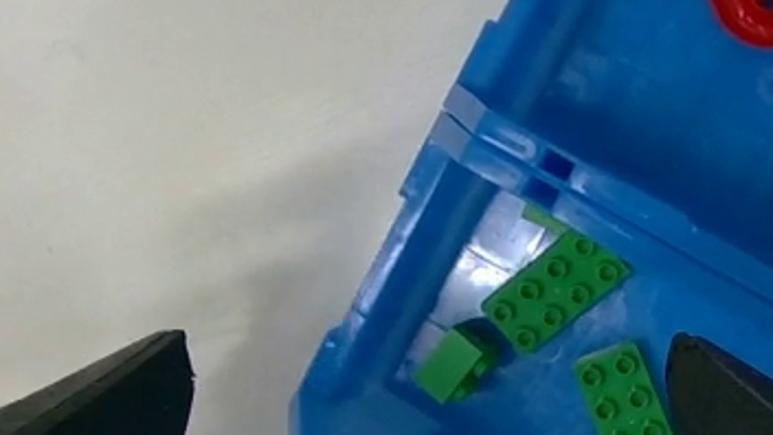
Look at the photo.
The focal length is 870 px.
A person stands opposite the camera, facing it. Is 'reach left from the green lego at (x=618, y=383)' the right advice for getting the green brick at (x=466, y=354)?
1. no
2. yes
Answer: 1.
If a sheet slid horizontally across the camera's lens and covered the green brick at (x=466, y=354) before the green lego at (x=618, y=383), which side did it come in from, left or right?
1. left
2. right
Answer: 1.
